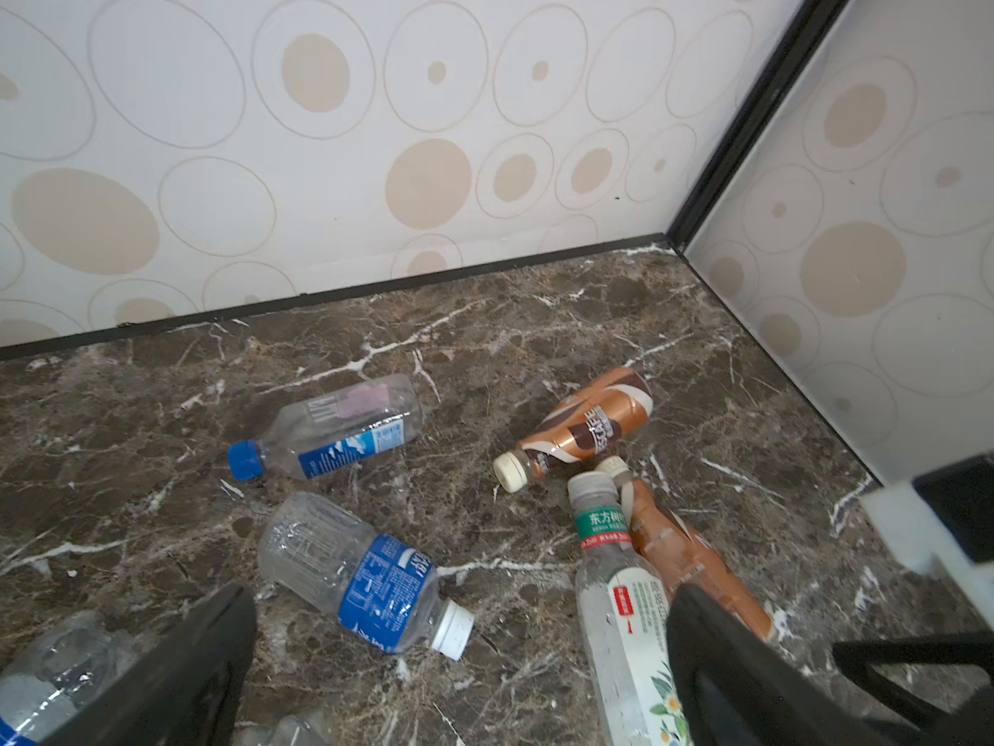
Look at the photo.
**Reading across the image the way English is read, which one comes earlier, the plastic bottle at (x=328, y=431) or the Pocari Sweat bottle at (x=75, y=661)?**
the Pocari Sweat bottle

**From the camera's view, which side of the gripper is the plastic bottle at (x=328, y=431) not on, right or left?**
right

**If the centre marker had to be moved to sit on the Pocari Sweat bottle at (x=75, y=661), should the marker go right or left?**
left

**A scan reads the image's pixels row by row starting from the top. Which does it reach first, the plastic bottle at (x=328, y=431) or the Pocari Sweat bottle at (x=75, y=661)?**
the plastic bottle

